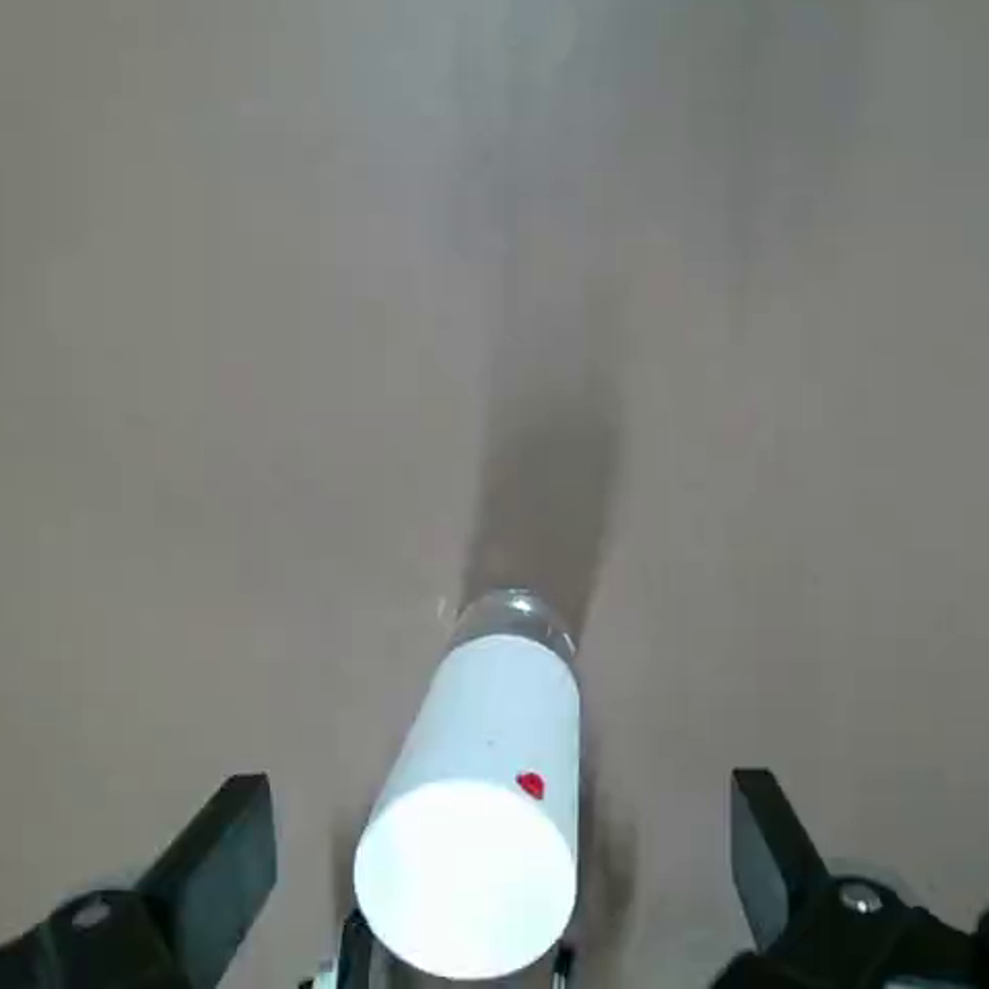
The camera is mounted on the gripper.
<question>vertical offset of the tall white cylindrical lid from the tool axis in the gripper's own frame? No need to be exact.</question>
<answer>5 centimeters down</answer>
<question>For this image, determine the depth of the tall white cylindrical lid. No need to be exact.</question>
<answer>~21 centimeters</answer>
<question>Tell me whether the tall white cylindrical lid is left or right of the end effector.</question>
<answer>left</answer>
